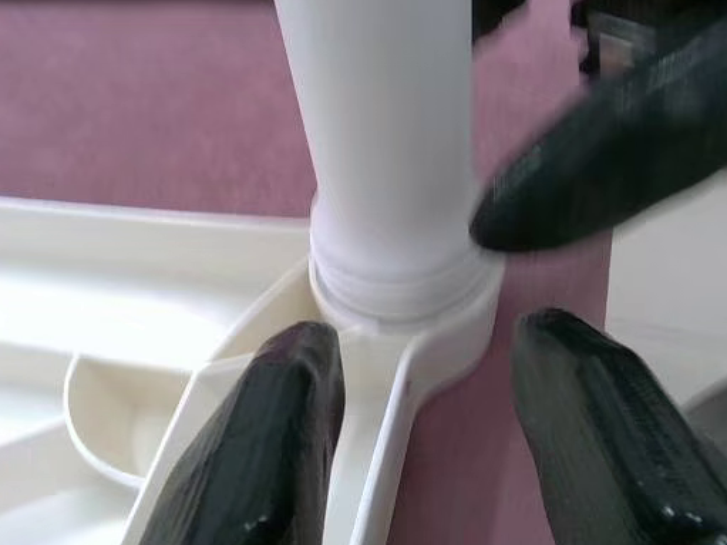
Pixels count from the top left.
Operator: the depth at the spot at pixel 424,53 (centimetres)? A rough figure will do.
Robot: 12 centimeters
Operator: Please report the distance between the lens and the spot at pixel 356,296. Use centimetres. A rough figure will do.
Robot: 16 centimeters
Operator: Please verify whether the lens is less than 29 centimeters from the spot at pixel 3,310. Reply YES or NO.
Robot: YES
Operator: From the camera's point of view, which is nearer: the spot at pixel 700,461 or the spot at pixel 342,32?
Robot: the spot at pixel 700,461
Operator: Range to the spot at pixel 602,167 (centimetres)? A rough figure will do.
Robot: 10 centimeters
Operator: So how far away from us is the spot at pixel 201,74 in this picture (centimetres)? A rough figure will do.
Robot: 34 centimeters
